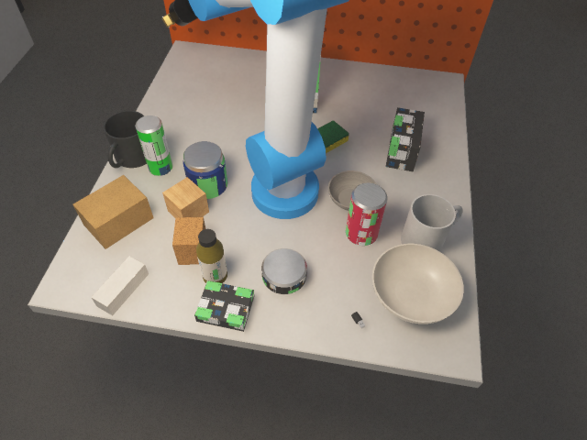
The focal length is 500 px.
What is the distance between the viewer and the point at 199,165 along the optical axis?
0.983m

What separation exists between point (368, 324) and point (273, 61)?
1.562 feet

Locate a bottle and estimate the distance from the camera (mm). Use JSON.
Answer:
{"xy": [211, 257], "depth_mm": 855}

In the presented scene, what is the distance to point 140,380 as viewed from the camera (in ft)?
5.315

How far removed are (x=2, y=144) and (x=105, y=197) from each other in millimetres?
1656

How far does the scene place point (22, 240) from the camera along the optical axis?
195.0 centimetres

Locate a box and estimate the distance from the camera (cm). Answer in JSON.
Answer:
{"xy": [405, 139], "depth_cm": 107.3}

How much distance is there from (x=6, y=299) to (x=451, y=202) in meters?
1.591

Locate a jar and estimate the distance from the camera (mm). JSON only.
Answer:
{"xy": [206, 168], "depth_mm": 982}

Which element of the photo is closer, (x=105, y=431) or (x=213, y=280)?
(x=213, y=280)

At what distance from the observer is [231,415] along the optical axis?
5.112ft

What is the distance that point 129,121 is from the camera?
1113 millimetres

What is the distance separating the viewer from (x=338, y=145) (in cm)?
115.7

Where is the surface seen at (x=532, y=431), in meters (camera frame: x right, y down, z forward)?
(0.746, 0.660, 1.546)

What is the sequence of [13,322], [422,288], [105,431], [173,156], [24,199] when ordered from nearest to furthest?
[422,288]
[173,156]
[105,431]
[13,322]
[24,199]

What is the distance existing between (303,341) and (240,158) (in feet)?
1.525

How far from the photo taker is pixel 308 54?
73.0 cm

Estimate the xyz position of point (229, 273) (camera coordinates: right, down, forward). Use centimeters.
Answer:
(-12.2, 10.2, 94.5)

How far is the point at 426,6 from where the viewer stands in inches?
47.81

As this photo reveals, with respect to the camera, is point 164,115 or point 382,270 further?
point 164,115
